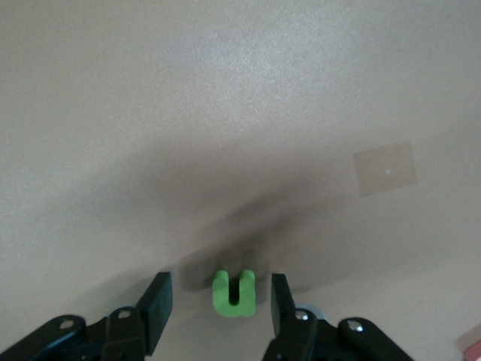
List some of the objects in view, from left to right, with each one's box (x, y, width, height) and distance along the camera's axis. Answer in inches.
- green letter u: [213, 270, 43, 47], 6.3 in
- beige square tape: [353, 141, 64, 55], 5.9 in

